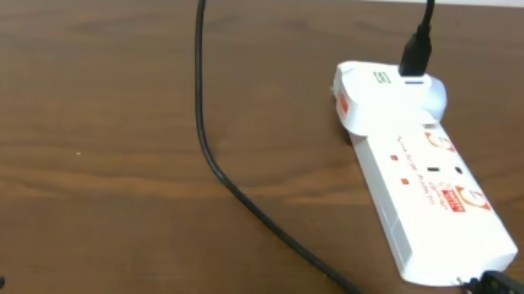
Is the adapter closest to the right or left edge of the photo? Answer: right
After a pan to centre the adapter that stops halfway, on which side of centre does the adapter remain, left or right? Answer: right
Is the black plug lost if only the left half of the frame is kept? Answer: yes
If you crop this photo from the top edge downward, is the black plug the last of the two to be cut away, compared with the adapter? Answer: no
In a selfie-style mirrored version of this photo, is the black plug on the left side? Answer: yes
With a gradient filter shading the upper part of the frame, which of the black plug or the adapter receives heavier shading? Answer: the black plug
